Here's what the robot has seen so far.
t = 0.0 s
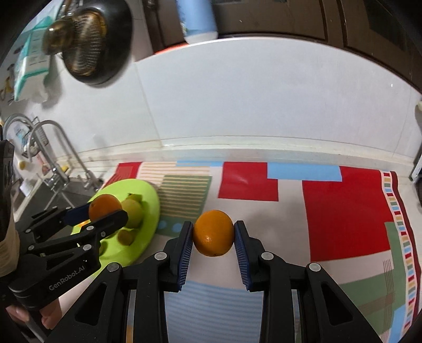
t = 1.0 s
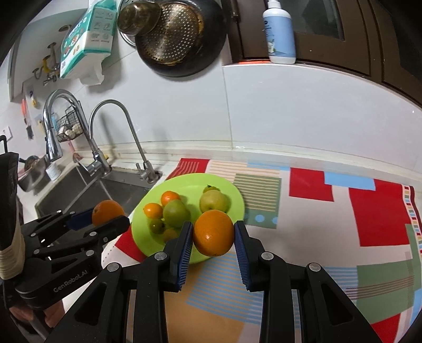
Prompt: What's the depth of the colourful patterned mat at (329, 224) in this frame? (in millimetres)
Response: 235

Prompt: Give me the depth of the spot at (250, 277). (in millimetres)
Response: 64

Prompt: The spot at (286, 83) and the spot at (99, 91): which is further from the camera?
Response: spot at (99, 91)

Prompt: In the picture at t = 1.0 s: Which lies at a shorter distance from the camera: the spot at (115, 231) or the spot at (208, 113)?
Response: spot at (115, 231)

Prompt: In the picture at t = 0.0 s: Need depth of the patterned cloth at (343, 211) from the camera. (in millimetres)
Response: 207

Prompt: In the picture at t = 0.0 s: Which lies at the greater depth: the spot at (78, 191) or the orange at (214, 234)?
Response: spot at (78, 191)

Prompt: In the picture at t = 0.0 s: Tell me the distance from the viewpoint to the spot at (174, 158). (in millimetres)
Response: 358

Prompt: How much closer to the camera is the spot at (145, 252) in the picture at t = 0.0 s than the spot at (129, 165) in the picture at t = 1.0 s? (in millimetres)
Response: 308

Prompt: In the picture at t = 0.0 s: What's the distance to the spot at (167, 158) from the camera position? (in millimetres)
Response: 363

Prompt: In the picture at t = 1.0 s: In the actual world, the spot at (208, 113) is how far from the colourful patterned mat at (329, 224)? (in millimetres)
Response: 357

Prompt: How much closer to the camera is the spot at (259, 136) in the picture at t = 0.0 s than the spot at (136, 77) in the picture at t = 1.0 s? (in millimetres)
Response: 54

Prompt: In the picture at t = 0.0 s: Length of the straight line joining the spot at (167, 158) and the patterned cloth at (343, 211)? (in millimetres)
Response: 375

